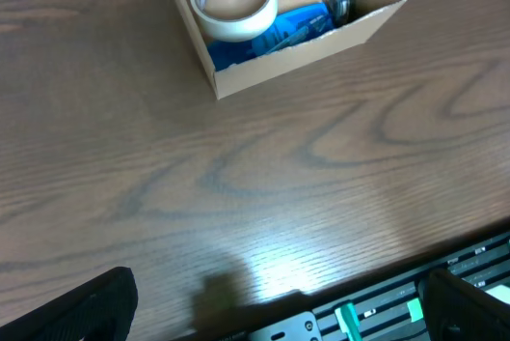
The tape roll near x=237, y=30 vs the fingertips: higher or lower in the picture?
higher
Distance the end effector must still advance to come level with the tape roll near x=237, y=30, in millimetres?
approx. 276 millimetres
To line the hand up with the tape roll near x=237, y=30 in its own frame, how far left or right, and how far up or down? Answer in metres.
left 0.040 metres / up 0.065 metres
